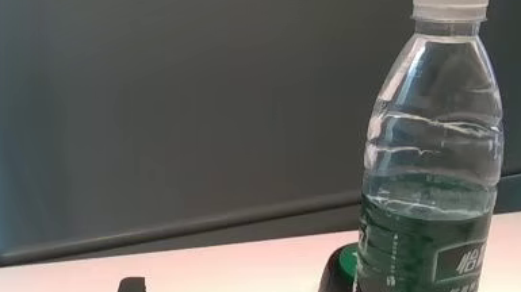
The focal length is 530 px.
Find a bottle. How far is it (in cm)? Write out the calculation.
Position in the image: (436, 137)
Edge pixels: (364, 162), (496, 183)
Size in pixels = √((496 - 364)² + (183 - 162)²) = 134 px
Real size ≈ 6.0 cm
Distance = focal length · real size / size in pixels = 530 · 6.0 / 134 = 23.7 cm
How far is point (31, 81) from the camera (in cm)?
82.3
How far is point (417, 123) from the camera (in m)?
0.24
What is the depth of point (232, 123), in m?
0.95
